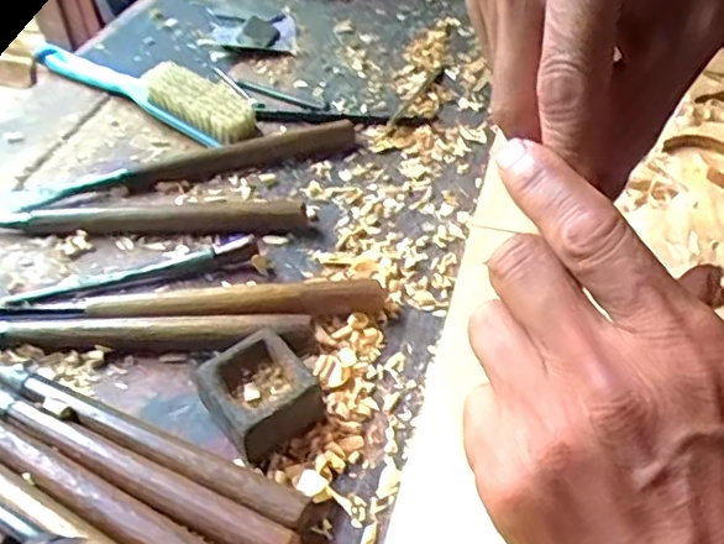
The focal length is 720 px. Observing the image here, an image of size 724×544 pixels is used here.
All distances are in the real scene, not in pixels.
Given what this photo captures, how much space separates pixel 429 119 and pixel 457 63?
8.9cm

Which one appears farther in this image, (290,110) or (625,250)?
(290,110)

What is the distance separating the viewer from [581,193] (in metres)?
0.213

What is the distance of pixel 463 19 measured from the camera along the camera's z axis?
2.195ft

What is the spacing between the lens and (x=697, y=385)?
0.185 meters

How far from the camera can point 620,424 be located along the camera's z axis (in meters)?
0.186

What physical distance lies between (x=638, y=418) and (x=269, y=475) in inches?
7.58

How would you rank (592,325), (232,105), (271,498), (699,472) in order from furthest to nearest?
(232,105)
(271,498)
(592,325)
(699,472)

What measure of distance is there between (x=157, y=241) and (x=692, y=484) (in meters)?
0.340

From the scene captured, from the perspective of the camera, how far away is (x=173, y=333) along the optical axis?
0.377 meters

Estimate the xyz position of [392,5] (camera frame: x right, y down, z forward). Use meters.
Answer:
(0.029, -0.254, 0.690)

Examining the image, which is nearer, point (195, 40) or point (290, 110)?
point (290, 110)

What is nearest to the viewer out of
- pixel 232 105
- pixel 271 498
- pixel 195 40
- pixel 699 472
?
pixel 699 472

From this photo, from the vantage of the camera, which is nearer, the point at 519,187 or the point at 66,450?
the point at 519,187

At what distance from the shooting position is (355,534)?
1.030 ft

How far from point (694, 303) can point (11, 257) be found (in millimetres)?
383

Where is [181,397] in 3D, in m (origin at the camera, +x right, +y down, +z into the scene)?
(-0.091, 0.063, 0.365)

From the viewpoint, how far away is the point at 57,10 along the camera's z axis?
1.197 m

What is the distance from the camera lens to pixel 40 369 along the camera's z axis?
375mm

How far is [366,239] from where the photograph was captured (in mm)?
449

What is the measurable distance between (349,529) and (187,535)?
6.9cm

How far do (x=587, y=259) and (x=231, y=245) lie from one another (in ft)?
0.867

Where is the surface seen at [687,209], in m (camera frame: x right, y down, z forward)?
(0.172, -0.033, 0.382)
